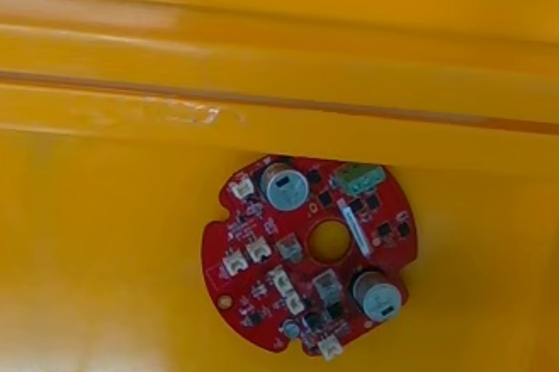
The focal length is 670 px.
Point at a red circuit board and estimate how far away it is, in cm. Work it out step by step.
Position in the image: (243, 260)
Endpoints: (203, 246), (405, 264)
Apparent size = sqrt((405 - 203)**2 + (264 - 246)**2) = 203 px
True size ~ 8.7 cm
Depth = focal length * true size / apparent size = 670 * 8.7 / 203 = 28.7 cm
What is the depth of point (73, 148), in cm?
27.2
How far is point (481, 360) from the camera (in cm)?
30.4
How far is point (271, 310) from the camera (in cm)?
27.8
